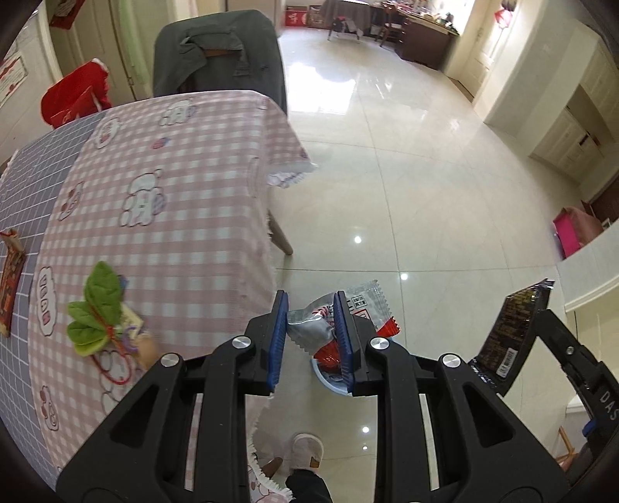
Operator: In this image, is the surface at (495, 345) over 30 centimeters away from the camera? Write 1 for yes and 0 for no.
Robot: 0
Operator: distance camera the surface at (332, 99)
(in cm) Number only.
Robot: 160
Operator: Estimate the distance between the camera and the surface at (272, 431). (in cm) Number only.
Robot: 65
